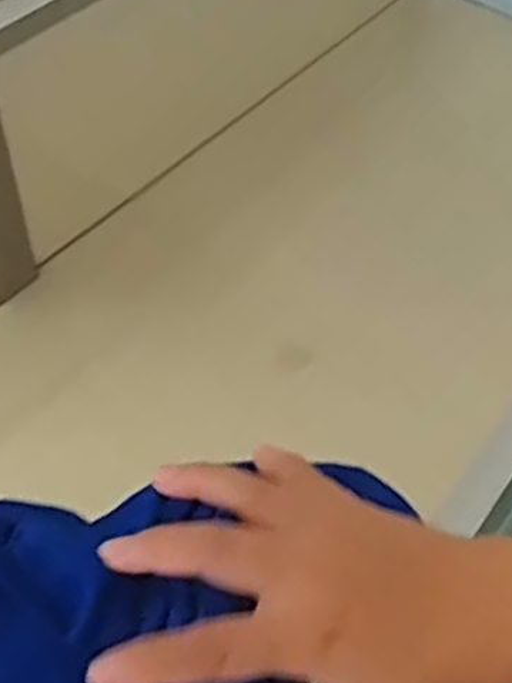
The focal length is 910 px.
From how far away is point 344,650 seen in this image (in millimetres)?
321

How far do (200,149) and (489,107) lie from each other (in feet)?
1.149

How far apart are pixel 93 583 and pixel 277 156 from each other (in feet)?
2.368

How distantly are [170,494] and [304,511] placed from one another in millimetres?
56

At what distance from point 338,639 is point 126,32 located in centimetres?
76.9

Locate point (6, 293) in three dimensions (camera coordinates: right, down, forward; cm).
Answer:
(-22.9, -4.6, 86.9)

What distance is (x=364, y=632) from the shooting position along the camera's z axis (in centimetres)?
32.1

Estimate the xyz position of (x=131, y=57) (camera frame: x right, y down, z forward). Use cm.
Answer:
(-12.8, -29.6, 95.5)

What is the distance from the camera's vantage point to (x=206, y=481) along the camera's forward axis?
0.368m

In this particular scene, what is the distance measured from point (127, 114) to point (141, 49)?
69 mm

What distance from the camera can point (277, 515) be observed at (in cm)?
35.4

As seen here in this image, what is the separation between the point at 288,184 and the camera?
1043 millimetres

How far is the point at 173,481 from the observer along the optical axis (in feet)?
1.229

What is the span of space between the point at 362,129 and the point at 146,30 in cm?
26.4

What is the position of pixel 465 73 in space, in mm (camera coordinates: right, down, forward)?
(247, -316, 1048)

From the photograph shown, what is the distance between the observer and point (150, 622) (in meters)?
0.369

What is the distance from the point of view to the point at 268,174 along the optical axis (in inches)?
40.80

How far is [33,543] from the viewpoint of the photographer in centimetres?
39.2
